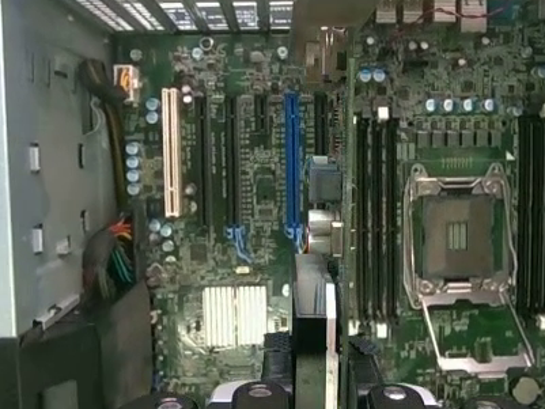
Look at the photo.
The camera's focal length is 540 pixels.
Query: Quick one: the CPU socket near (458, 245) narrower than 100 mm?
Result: yes
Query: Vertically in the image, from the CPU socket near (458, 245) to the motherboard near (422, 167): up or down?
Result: up
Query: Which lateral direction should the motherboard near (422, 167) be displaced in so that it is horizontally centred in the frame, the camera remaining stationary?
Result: left
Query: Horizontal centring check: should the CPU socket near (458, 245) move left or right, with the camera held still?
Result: left
